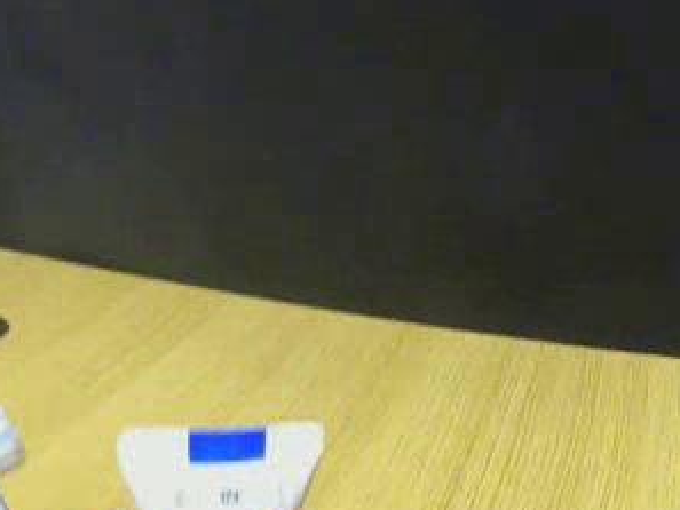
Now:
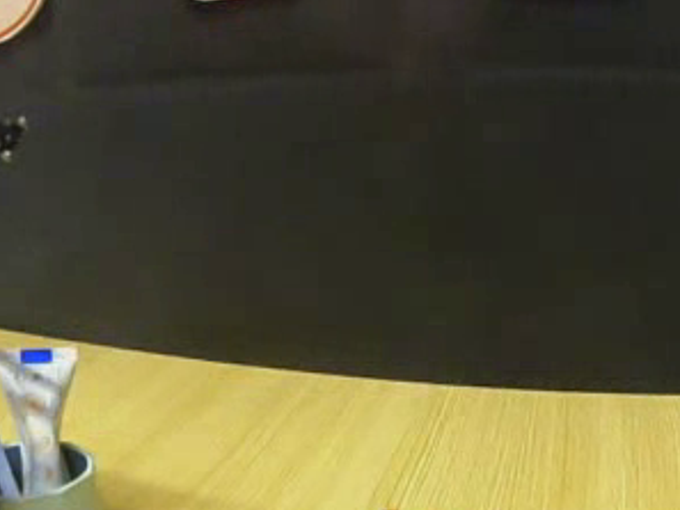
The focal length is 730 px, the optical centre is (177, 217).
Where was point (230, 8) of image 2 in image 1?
out of view
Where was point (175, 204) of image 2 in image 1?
[363, 99]
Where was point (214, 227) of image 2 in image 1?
[426, 136]
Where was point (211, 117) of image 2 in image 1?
out of view
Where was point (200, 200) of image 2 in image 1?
[407, 92]
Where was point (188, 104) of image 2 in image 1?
out of view
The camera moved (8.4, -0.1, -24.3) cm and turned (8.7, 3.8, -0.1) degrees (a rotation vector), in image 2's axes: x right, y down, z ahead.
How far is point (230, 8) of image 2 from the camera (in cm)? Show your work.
In image 1: out of view, so can't triangulate
Depth ≈ 58.6 cm
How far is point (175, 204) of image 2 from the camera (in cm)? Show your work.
In image 1: (363, 99)
Lens distortion: too large to triangulate
Depth ≈ 67.5 cm
